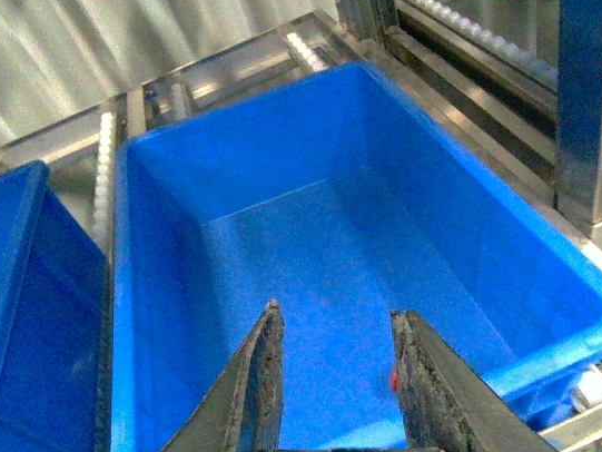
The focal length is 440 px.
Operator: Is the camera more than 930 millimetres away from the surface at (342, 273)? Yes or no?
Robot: no
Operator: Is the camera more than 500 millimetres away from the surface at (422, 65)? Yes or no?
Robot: yes
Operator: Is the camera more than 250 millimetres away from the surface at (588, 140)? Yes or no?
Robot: yes
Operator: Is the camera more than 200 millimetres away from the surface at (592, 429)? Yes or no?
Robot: yes
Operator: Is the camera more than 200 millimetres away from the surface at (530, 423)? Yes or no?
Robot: yes
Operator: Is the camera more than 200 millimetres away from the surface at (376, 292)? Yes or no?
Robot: yes
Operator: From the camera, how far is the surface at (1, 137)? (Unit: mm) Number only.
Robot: 1147
